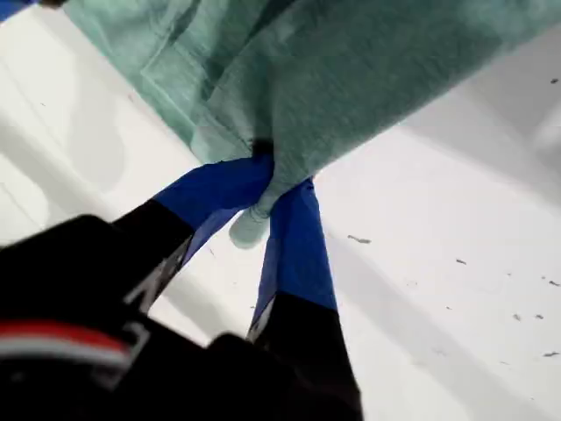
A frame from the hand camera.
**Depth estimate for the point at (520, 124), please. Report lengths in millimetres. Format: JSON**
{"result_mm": 158}

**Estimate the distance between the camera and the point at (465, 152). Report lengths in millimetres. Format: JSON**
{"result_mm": 174}

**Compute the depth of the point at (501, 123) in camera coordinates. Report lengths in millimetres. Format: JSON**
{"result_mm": 161}

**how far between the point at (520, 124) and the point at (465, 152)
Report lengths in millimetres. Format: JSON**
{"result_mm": 22}

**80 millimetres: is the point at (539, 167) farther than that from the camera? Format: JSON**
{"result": true}

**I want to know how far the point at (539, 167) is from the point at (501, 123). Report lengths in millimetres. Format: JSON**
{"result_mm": 22}

